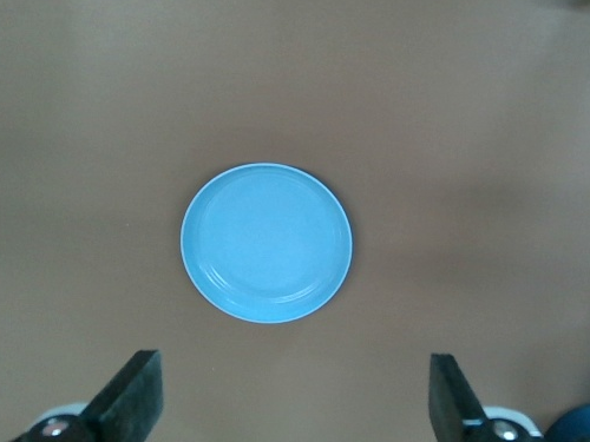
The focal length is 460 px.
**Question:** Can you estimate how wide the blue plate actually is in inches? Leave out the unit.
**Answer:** 7.9

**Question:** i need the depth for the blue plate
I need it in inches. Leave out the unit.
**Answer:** 21.6

